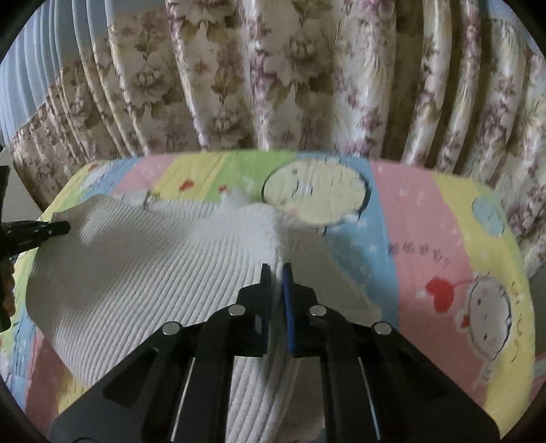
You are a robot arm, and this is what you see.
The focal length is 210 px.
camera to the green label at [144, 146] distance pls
This photo doesn't show any green label.
